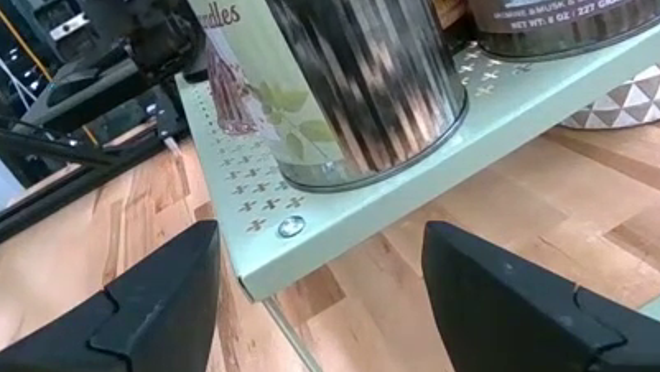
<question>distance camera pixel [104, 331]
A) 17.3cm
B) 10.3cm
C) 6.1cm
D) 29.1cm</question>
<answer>C)</answer>
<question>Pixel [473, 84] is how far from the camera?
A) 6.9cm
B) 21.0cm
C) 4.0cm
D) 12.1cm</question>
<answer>B)</answer>
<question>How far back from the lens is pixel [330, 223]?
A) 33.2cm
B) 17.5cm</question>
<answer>B)</answer>
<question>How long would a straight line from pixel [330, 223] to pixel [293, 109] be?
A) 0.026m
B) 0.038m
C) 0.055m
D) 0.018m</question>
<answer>B)</answer>
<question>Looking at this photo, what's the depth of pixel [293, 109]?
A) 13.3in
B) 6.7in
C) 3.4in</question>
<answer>B)</answer>
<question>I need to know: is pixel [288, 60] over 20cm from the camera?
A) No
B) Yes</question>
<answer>A)</answer>
